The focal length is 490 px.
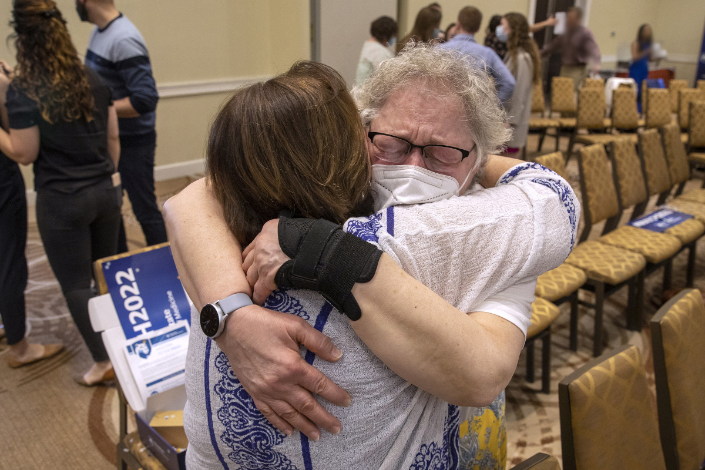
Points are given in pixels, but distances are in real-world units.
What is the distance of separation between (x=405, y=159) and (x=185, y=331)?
1.05 meters

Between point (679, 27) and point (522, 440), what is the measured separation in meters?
14.0

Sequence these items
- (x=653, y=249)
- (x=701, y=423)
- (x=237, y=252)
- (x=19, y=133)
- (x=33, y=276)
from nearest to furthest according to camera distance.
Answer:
1. (x=237, y=252)
2. (x=701, y=423)
3. (x=19, y=133)
4. (x=653, y=249)
5. (x=33, y=276)

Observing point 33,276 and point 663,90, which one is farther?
point 663,90

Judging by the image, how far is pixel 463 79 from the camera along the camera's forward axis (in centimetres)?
96

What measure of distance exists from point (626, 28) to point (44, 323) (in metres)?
13.7

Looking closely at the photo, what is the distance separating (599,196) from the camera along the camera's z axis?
3180 mm

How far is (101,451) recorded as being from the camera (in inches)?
83.0

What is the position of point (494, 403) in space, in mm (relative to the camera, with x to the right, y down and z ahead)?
(347, 412, 1196)

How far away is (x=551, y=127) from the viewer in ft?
22.0

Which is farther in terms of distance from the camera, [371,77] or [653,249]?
[653,249]

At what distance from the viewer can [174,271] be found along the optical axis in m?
1.65

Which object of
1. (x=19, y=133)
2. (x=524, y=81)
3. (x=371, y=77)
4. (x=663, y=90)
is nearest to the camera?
(x=371, y=77)

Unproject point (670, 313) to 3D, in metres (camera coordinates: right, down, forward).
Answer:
(0.86, 0.21, 1.32)

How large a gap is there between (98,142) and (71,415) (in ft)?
4.24

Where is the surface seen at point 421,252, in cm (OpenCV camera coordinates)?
(10, 3, 74)

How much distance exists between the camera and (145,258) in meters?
1.61

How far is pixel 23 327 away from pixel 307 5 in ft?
15.5

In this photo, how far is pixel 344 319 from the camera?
74 centimetres

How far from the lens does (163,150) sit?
18.1 ft

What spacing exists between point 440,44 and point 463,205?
0.54m

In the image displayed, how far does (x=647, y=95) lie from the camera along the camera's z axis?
637 centimetres

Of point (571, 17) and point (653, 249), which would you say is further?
point (571, 17)
